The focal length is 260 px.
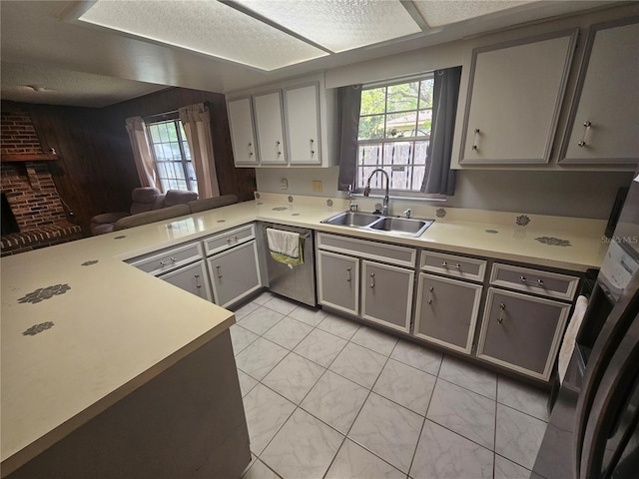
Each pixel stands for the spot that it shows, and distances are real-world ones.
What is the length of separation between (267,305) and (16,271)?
5.60 ft

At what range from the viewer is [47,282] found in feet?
4.40

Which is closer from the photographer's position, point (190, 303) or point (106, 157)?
point (190, 303)

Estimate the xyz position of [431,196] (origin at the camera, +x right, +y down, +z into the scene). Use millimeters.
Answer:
(945, -366, 2207)

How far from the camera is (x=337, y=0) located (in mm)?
1166

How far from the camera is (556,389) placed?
141 centimetres

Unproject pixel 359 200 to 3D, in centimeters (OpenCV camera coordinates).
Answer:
(38, -38, 250)

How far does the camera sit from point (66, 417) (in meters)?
0.63

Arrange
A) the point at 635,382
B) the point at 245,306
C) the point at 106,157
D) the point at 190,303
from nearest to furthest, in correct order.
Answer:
the point at 635,382, the point at 190,303, the point at 245,306, the point at 106,157

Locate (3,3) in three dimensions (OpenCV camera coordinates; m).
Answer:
(-1.28, -0.96, 1.06)

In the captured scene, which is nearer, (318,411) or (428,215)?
(318,411)

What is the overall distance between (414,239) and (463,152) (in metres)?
0.66

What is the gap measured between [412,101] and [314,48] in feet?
2.95

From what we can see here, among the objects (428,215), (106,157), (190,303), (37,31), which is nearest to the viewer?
(190,303)

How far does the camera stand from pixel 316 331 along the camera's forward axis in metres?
2.22

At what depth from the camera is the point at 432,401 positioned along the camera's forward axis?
5.23ft

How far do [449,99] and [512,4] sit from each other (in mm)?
634

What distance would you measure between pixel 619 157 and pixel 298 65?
203 cm

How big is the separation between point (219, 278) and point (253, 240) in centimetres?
48

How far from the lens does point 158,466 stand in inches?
34.5

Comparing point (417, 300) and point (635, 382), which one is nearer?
point (635, 382)

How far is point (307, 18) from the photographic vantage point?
1305 millimetres

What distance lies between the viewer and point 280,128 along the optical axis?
247 centimetres
